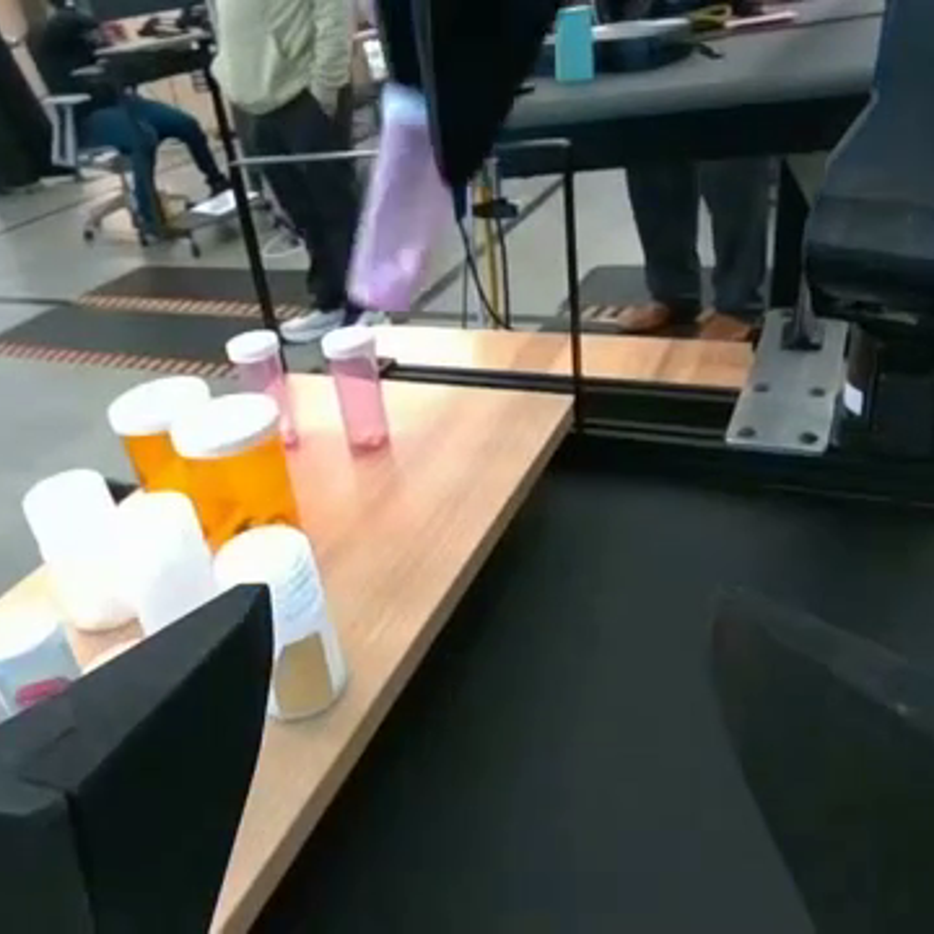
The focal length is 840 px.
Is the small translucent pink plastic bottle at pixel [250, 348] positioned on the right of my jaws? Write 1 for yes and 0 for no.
0
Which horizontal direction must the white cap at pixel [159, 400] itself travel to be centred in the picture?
right
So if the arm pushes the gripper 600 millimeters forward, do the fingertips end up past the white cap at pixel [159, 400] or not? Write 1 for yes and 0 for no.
1
